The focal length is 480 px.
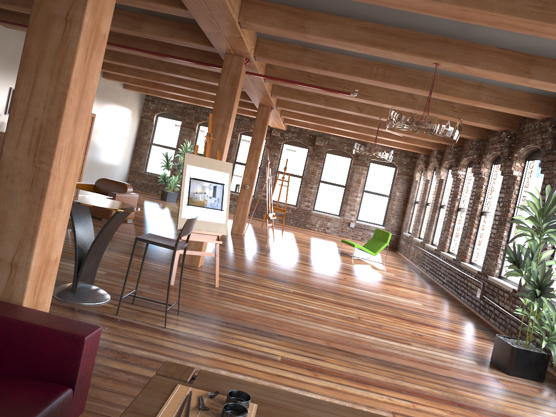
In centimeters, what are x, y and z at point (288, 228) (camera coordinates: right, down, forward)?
(34, 135, 1545)

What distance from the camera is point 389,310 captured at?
6865 mm

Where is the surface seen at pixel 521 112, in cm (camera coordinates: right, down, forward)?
(337, -102, 666)

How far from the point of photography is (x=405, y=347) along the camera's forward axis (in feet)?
17.3

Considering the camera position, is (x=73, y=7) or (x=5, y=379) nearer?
(x=5, y=379)

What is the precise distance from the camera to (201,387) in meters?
2.08

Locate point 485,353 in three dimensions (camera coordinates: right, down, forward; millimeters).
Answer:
(2477, 1996, 5753)

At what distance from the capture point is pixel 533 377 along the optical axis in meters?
5.08

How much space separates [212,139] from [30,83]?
375 centimetres

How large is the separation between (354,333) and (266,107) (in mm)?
6921

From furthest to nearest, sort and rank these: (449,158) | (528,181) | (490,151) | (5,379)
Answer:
1. (449,158)
2. (490,151)
3. (528,181)
4. (5,379)

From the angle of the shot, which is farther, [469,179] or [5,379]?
[469,179]

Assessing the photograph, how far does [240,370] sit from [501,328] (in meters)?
4.96

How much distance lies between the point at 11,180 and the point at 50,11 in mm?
894

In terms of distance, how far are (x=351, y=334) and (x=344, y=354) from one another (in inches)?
29.4

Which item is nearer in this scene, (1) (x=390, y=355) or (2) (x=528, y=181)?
(1) (x=390, y=355)

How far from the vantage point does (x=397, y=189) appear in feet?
51.8

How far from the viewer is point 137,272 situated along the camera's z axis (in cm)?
589

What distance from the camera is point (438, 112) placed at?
195 inches

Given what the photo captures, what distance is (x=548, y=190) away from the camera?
5.17m

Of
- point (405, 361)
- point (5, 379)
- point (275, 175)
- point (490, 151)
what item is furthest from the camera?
point (275, 175)

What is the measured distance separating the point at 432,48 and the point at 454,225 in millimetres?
6485

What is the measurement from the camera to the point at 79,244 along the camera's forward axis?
446cm
